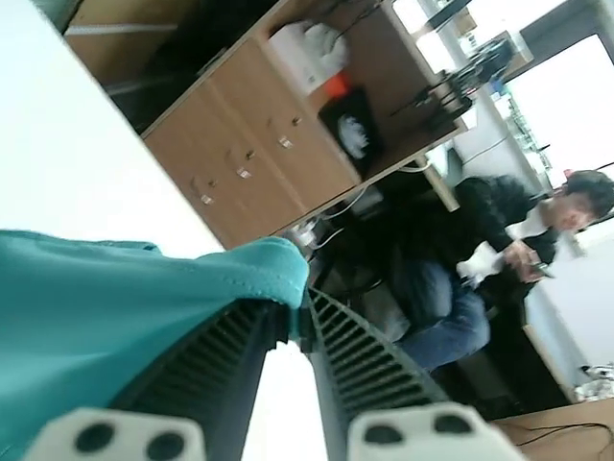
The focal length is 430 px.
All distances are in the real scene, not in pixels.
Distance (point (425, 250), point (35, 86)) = 5 ft
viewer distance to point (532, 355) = 6 ft
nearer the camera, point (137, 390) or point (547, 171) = point (137, 390)
